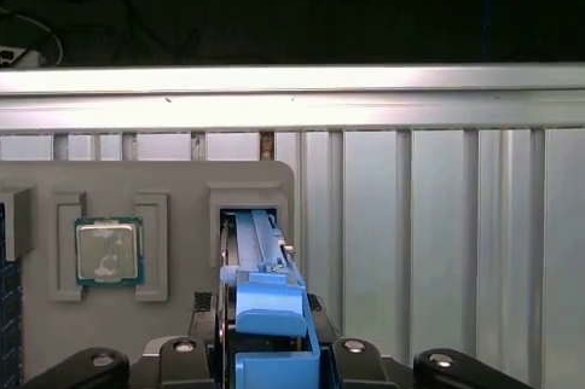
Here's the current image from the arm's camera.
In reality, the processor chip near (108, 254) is 3.6 centimetres wide.
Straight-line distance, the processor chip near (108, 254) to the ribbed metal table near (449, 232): 19.8 centimetres.
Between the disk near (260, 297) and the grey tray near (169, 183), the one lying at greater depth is the grey tray.
